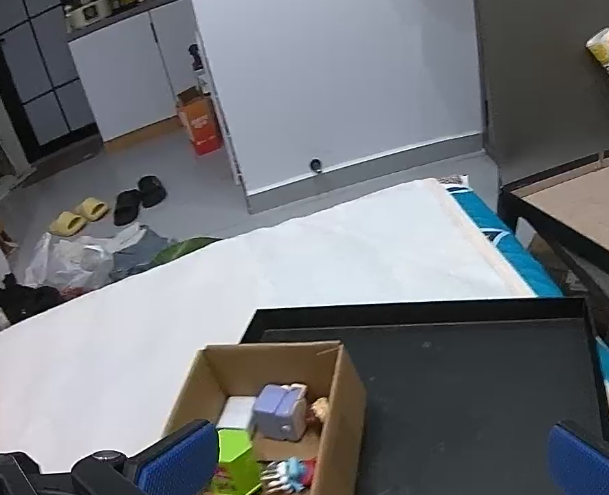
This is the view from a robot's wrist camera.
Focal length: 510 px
- At which pixel can you see any tray, and how far away, in inches?
- (478, 411), 18.8 inches
- What's the camera's distance to pixel (183, 239)?
- Approx. 72.1 inches.
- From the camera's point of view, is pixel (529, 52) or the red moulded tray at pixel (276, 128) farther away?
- This photo doesn't show any red moulded tray.
